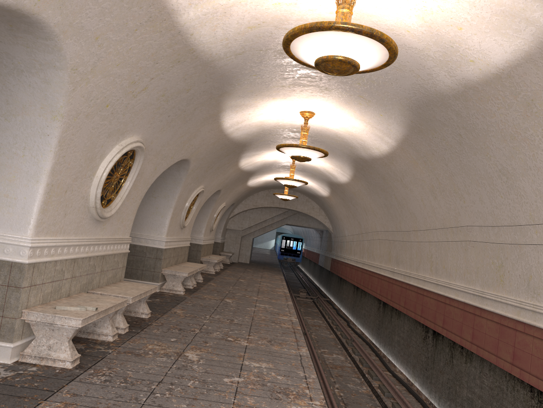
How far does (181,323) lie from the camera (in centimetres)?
755

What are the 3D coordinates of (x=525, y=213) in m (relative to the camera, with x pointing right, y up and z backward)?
(3.07, -0.12, -5.70)

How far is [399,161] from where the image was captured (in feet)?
29.6

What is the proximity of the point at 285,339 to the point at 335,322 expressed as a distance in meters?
8.69

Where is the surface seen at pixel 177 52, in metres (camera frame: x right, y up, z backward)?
(-1.03, 1.65, -5.13)

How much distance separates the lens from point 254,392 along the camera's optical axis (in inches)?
186

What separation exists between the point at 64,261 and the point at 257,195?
58.8 feet

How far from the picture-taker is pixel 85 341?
225 inches

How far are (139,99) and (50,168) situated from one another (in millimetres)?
1389

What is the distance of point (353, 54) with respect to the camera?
3905 mm

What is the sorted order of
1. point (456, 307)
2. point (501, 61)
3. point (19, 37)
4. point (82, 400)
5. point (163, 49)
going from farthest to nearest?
1. point (456, 307)
2. point (163, 49)
3. point (501, 61)
4. point (82, 400)
5. point (19, 37)

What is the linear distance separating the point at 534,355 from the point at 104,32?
225 inches

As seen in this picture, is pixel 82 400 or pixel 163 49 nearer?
pixel 82 400

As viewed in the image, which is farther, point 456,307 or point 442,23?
point 456,307

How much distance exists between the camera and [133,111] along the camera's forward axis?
18.5 ft

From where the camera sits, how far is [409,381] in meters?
9.77

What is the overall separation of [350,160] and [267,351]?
6.31m

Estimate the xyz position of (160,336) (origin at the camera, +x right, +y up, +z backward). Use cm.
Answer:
(-153, -182, -649)

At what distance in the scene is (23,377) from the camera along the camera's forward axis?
425cm

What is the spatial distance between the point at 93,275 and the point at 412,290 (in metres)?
6.76

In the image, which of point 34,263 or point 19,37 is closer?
point 19,37

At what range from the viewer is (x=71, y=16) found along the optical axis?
3.54 metres

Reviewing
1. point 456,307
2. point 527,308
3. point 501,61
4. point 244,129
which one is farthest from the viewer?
point 244,129
